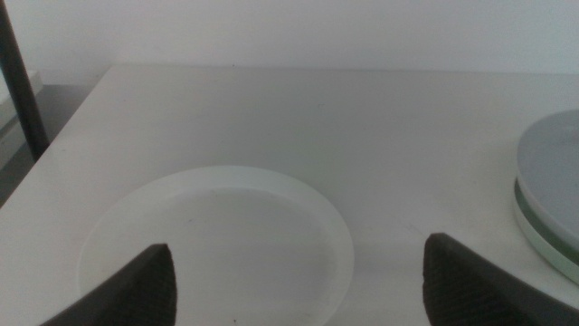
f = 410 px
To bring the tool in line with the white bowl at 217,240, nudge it left.
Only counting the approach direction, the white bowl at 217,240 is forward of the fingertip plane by 18.6 cm.
